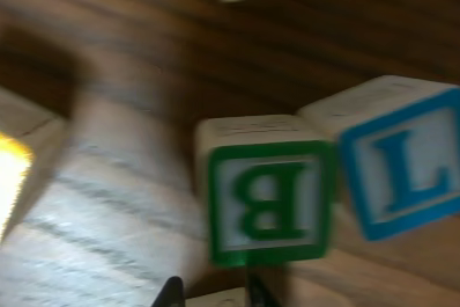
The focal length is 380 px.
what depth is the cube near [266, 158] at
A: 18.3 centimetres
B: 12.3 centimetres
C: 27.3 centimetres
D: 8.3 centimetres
D
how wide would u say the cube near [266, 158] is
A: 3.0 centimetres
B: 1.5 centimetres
A
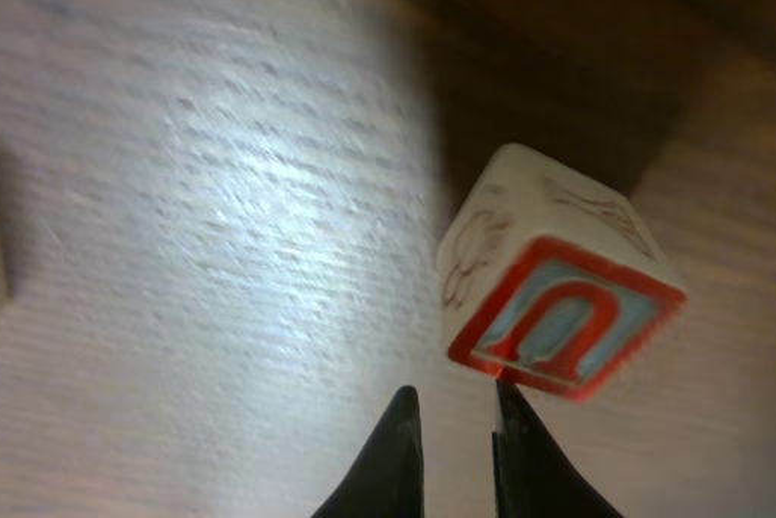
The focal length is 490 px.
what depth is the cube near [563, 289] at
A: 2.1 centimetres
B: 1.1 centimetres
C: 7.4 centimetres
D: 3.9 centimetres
C
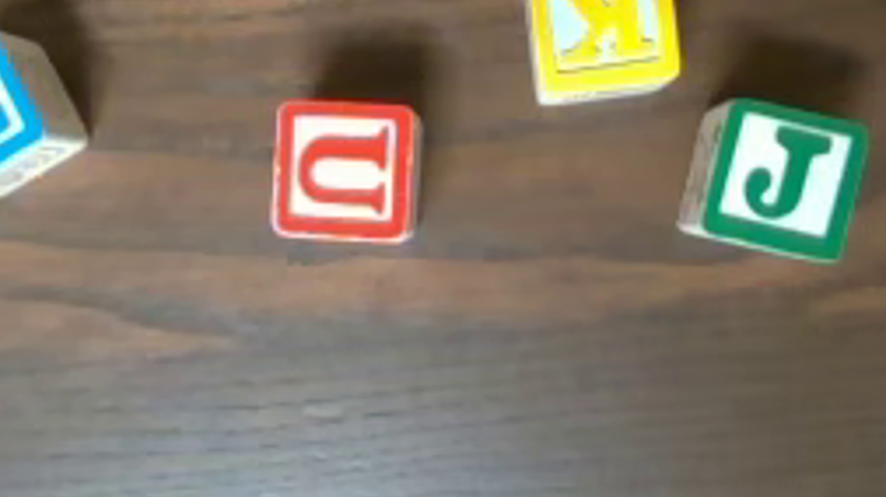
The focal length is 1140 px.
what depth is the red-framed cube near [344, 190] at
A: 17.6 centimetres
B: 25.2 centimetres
B
